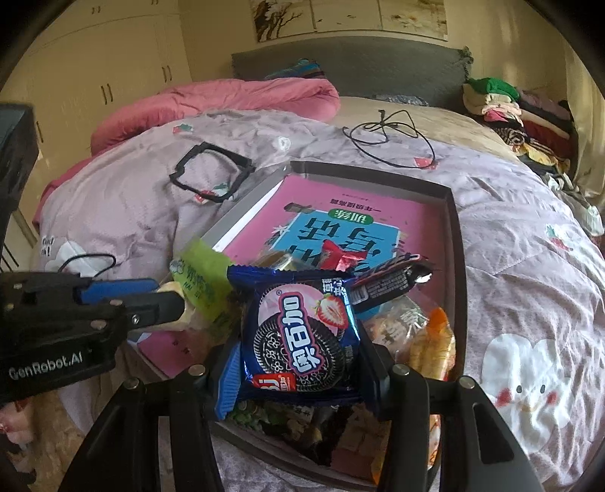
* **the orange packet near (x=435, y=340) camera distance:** 10 centimetres
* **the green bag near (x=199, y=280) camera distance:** 14 centimetres
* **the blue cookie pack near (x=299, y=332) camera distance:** 10 centimetres
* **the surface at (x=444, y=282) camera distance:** 17 centimetres
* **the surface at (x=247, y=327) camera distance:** 10 centimetres
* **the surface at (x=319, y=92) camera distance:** 75 centimetres
